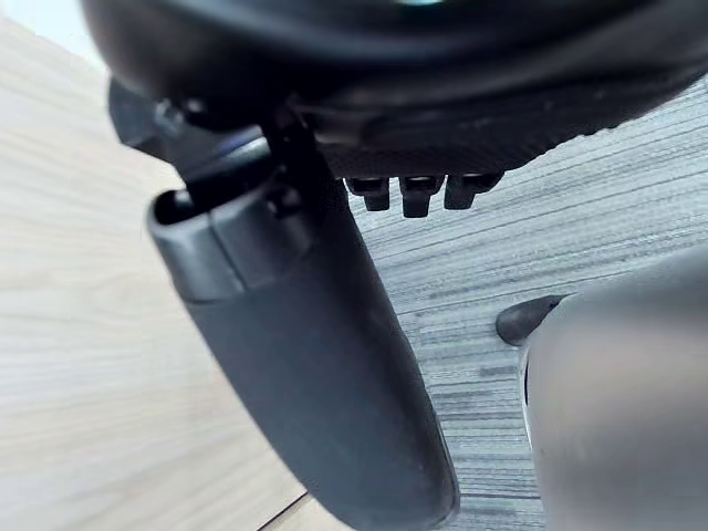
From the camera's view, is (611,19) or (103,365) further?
(103,365)

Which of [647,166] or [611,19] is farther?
[647,166]

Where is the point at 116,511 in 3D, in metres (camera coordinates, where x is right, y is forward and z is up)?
(-0.183, 0.241, -0.182)

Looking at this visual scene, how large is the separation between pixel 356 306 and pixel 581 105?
0.160 feet

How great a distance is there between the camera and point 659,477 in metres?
0.120

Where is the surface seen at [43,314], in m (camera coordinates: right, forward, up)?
(-0.231, 0.237, -0.035)

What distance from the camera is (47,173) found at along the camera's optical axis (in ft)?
0.848

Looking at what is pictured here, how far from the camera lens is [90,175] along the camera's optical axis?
11.23 inches

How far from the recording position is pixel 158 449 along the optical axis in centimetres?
27.5

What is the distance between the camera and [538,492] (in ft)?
1.695

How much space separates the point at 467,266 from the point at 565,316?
1.540 feet

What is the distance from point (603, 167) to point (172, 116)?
2.107 feet

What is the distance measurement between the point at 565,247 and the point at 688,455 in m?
0.483

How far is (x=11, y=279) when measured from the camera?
0.743 ft

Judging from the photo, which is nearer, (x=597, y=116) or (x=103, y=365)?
(x=597, y=116)

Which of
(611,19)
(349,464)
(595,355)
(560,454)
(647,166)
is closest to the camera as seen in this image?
(611,19)

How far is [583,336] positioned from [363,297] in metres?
0.101

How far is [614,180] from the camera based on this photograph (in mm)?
519

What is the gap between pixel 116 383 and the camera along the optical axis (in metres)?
0.264

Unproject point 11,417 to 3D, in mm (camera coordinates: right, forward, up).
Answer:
(-227, 207, -97)

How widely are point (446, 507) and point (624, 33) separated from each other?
0.342 feet

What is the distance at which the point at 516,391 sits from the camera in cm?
54.4

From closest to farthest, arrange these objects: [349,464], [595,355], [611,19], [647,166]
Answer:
[611,19]
[349,464]
[595,355]
[647,166]
